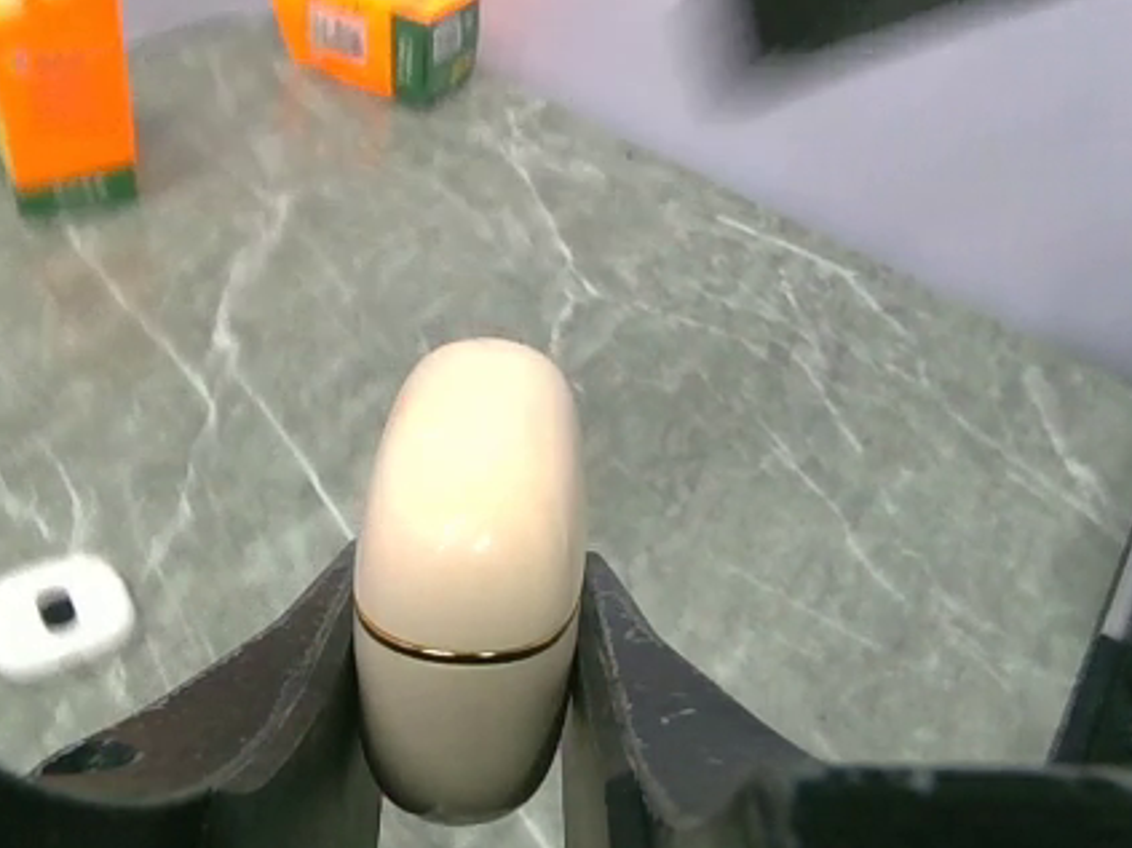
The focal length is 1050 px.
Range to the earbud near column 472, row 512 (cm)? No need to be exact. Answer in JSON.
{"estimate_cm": 10}
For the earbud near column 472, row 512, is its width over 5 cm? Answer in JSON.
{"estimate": false}
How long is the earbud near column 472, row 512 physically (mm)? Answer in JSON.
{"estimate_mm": 53}
